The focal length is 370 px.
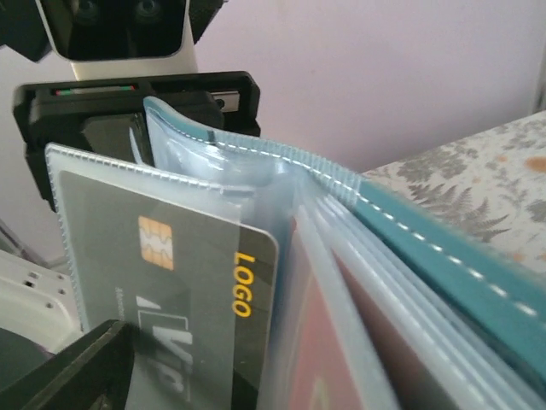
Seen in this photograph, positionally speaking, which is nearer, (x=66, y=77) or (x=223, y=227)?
(x=223, y=227)

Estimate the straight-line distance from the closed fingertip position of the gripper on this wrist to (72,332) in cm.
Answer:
30.6

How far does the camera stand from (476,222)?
20.68 inches

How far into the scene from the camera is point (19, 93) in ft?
0.440

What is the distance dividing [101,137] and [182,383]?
0.278ft

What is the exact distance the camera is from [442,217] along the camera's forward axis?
0.547 metres

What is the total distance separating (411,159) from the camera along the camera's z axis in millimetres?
666

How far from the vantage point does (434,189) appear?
0.594m

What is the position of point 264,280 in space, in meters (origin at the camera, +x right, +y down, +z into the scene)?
(-0.002, 0.015, 0.072)

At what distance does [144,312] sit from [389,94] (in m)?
0.630

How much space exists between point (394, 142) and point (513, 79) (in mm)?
227

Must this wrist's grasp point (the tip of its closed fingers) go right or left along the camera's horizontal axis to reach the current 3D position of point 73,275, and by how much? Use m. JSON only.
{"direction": "left", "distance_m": 0.048}

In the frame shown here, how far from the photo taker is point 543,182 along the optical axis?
0.552 meters

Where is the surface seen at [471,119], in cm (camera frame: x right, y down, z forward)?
(36.7, -15.9, 70.3)

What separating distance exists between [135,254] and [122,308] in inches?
0.73

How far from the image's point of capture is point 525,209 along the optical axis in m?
0.521

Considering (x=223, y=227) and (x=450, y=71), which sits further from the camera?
(x=450, y=71)

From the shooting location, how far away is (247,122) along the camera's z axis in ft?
0.567

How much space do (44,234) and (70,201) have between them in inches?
26.71

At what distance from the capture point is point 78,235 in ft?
0.280

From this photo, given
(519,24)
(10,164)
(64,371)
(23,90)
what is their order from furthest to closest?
(519,24) → (10,164) → (23,90) → (64,371)

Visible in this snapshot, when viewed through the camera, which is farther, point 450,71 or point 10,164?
point 450,71

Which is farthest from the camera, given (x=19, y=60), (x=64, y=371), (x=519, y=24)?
(x=519, y=24)

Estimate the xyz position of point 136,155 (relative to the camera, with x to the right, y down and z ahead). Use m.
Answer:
(-0.047, -0.017, 0.124)

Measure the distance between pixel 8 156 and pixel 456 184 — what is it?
2.323 ft

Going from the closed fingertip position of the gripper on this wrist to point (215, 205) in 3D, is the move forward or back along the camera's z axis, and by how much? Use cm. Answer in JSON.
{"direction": "back", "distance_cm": 2.5}

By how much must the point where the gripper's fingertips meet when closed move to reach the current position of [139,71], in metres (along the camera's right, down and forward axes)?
(-0.051, -0.090, 0.054)
